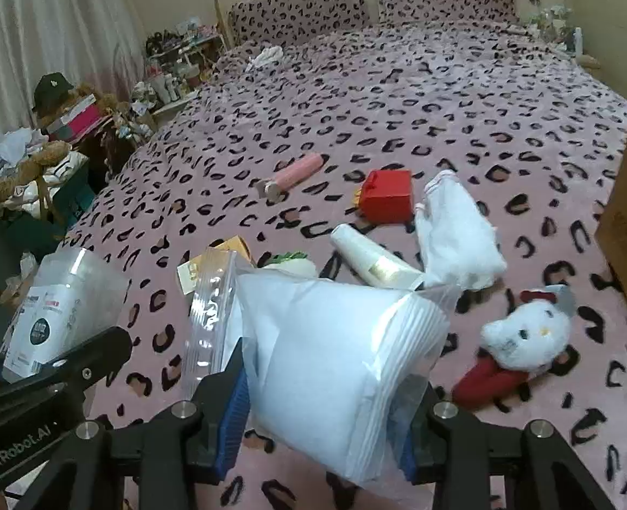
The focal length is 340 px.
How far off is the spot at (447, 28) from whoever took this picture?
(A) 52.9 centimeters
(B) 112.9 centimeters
B
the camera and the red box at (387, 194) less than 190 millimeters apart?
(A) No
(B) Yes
A
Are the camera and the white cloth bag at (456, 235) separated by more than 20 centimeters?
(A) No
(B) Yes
B
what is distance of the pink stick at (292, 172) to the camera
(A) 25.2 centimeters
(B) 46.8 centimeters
B
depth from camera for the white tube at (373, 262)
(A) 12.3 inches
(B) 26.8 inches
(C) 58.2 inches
A
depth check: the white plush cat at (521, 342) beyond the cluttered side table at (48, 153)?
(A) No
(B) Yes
A
